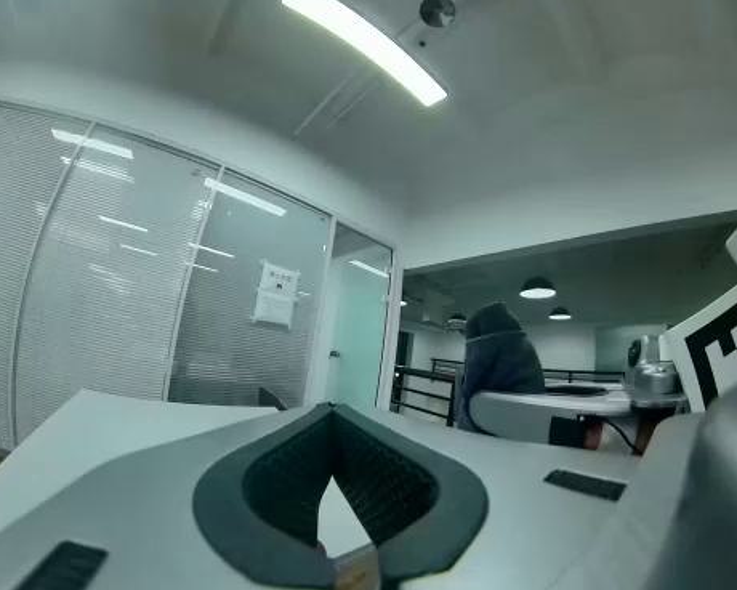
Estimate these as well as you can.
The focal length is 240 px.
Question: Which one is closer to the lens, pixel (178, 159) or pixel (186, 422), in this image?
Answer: pixel (186, 422)

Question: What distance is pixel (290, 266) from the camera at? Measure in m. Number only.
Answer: 2.05

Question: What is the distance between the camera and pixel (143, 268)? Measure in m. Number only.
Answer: 1.21

